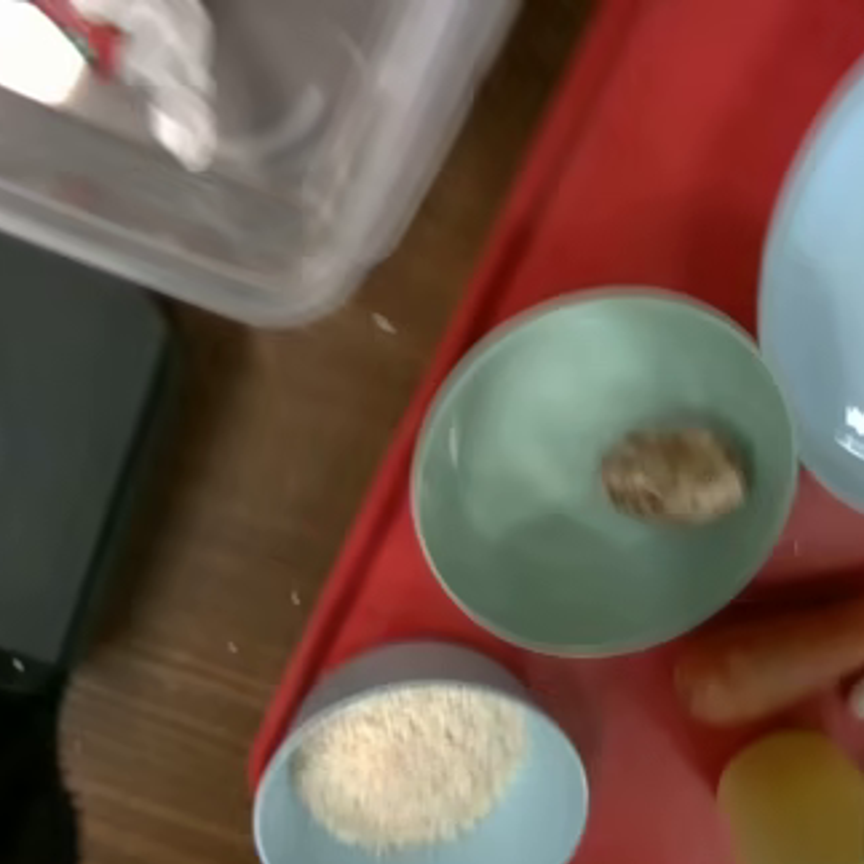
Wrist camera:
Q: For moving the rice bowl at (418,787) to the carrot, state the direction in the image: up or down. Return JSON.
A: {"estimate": "up"}
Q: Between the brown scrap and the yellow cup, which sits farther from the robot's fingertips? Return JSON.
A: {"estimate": "yellow cup"}
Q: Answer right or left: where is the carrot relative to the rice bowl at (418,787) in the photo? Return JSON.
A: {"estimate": "right"}
